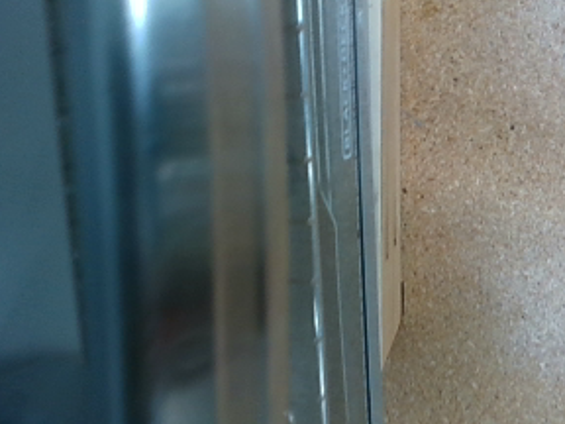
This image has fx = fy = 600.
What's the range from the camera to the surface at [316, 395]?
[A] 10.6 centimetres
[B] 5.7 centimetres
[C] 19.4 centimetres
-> [C] 19.4 centimetres
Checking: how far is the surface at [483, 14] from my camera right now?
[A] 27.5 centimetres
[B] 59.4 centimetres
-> [A] 27.5 centimetres
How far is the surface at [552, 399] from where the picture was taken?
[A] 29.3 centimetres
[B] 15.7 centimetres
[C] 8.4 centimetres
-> [A] 29.3 centimetres
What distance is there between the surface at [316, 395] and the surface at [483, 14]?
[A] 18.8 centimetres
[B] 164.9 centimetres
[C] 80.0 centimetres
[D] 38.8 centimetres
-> [A] 18.8 centimetres
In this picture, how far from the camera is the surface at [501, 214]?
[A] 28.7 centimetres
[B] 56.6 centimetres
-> [A] 28.7 centimetres
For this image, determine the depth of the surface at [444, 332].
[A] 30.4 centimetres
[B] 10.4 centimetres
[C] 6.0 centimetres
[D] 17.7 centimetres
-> [A] 30.4 centimetres
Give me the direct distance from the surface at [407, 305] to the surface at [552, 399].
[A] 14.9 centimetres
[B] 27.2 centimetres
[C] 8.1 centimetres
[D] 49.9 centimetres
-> [C] 8.1 centimetres
